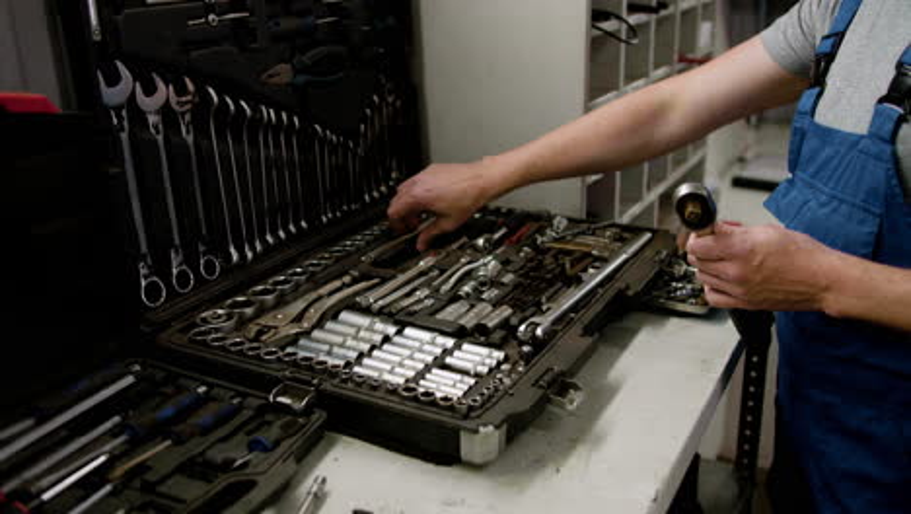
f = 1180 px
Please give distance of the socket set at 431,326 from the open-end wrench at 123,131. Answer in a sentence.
The distance separating the socket set at 431,326 and the open-end wrench at 123,131 is roughly 32.9 cm.
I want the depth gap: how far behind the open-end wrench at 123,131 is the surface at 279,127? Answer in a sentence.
Compared with the open-end wrench at 123,131, the surface at 279,127 is farther from the lens by 17.0 cm.
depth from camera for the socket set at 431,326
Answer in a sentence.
The photo places the socket set at 431,326 at a depth of 106.3 cm.
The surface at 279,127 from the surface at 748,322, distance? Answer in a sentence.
The estimated distance from the surface at 748,322 to the surface at 279,127 is 51.5 cm.
